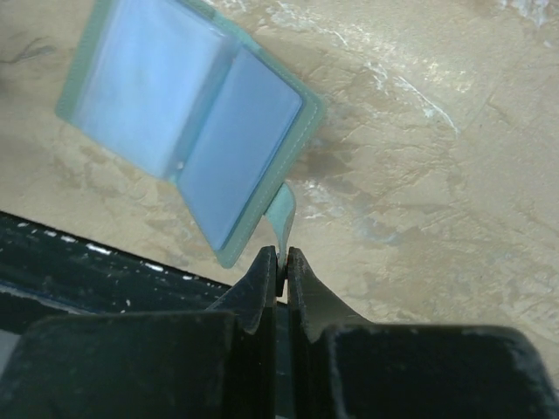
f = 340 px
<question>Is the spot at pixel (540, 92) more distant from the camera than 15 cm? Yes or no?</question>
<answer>Yes.</answer>
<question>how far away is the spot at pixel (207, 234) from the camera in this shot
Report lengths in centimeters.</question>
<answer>I'd say 19.7 cm.</answer>
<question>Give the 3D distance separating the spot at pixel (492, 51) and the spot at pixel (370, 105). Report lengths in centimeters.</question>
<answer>About 6.9 cm, straight-line.</answer>
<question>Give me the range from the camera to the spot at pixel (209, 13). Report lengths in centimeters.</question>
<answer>Roughly 18.6 cm from the viewpoint.</answer>
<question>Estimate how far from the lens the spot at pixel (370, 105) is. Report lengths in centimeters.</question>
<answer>Roughly 20.0 cm.</answer>
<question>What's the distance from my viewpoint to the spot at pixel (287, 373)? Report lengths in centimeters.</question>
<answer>I'd estimate 28.3 cm.</answer>
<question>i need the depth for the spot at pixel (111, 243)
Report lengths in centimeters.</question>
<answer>The depth is 25.3 cm.</answer>
